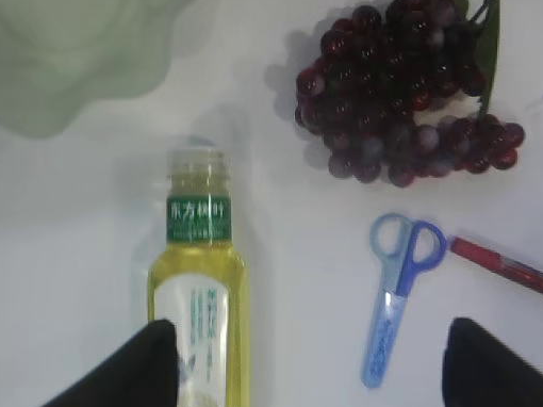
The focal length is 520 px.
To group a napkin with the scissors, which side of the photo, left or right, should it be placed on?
Right
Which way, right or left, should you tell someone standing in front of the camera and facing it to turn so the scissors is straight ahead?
Left
